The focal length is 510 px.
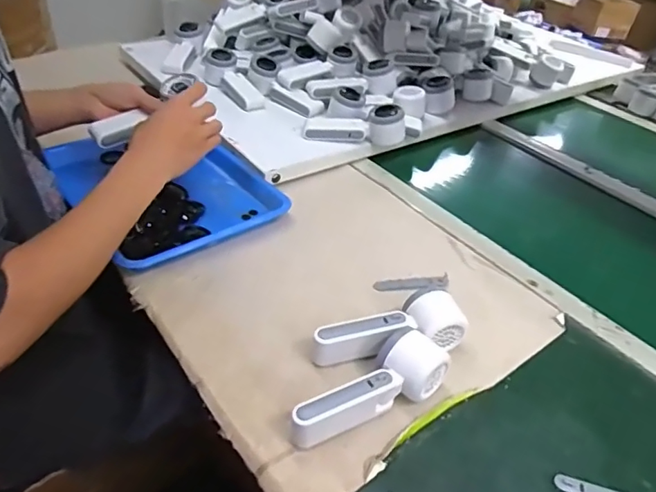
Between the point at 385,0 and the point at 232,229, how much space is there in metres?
0.725

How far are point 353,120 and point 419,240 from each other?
10.71 inches

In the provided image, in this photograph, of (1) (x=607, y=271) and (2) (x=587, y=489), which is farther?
(1) (x=607, y=271)

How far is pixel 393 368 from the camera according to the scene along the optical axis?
1.627ft

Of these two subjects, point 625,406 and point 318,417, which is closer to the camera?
point 318,417

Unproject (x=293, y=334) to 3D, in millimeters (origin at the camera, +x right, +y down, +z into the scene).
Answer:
(-37, 96, 557)

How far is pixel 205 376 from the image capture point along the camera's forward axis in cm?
51.1

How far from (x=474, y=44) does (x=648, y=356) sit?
0.743 m

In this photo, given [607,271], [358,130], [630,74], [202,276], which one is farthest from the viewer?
[630,74]

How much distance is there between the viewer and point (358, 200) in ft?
2.561

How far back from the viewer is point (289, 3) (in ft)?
3.421

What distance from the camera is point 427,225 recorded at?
74.0 cm

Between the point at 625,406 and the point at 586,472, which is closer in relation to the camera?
the point at 586,472

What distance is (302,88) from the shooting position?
940mm

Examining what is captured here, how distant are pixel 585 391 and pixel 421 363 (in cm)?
18.5

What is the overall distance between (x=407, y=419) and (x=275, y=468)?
133mm

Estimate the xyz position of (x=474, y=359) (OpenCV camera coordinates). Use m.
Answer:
(0.160, 0.124, 0.560)

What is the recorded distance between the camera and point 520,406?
51.9 cm

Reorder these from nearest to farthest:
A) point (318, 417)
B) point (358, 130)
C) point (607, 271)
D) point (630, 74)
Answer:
point (318, 417)
point (607, 271)
point (358, 130)
point (630, 74)

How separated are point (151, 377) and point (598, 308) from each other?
590mm

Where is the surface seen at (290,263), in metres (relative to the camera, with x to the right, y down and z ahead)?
(-0.048, 0.022, 0.647)

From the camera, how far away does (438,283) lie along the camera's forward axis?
0.651m

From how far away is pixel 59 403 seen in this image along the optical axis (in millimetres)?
733
